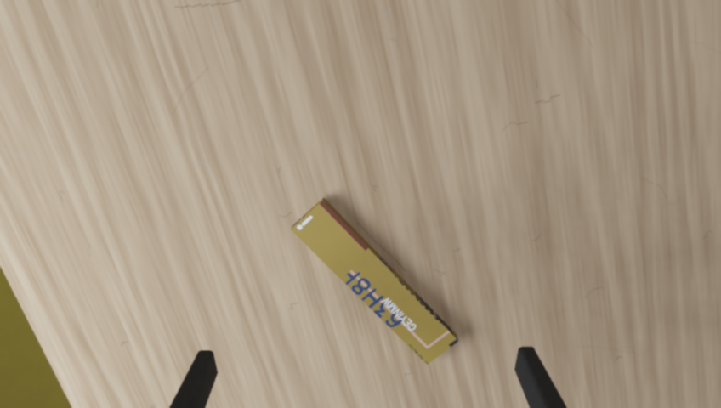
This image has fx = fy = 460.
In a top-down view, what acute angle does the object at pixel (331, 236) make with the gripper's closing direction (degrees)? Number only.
48
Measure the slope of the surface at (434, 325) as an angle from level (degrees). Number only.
0
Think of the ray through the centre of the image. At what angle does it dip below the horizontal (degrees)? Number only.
73
